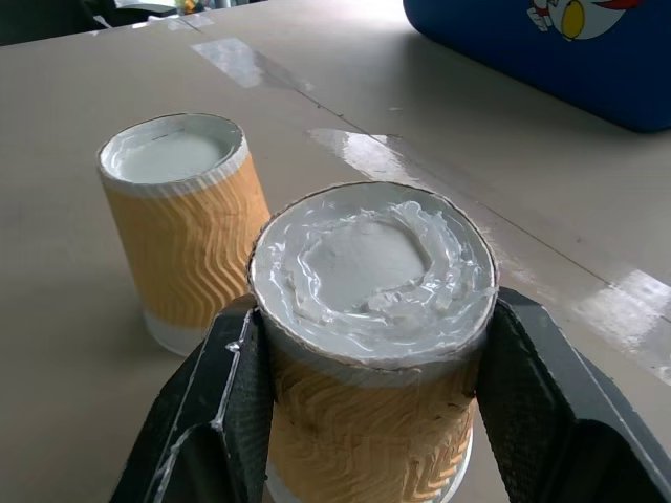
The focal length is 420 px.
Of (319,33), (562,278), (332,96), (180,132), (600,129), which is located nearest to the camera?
(180,132)

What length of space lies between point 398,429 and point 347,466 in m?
0.017

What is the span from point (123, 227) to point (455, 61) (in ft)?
1.240

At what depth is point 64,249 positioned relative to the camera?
0.736 ft

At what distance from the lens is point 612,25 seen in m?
0.289

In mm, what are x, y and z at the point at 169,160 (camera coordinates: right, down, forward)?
(-58, -33, 148)

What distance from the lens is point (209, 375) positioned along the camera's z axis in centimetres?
6.7

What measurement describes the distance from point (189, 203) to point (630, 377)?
179mm

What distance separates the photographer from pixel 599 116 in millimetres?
323

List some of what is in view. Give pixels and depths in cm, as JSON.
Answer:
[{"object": "gripped cup", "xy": [373, 345], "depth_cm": 7.3}]

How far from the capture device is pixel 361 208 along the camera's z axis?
0.334ft

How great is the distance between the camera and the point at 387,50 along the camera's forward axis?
444mm

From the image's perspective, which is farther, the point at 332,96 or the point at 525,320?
the point at 332,96

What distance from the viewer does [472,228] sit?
9.4cm

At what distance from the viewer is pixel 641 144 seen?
0.940 feet

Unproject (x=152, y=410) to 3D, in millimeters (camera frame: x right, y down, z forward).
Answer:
(-28, 25, 64)

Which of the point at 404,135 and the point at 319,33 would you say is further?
the point at 319,33
